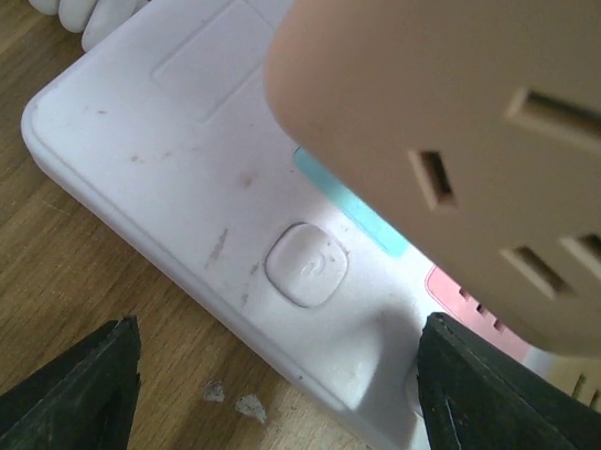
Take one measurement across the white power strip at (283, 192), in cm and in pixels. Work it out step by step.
True span ≈ 9.2 cm
Opposite edges: (137, 13), (415, 352)
Apparent span = √((415 - 137)² + (352 - 13)²) = 438 px
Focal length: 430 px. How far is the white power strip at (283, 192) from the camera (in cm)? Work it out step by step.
Depth = focal length · true span / apparent span = 430 · 9.2 / 438 = 9.0 cm
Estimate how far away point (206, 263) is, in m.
0.082
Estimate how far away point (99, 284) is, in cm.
10.3
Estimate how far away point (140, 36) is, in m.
0.085
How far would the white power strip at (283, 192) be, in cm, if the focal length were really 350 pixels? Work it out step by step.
Depth = focal length · true span / apparent span = 350 · 9.2 / 438 = 7.4 cm
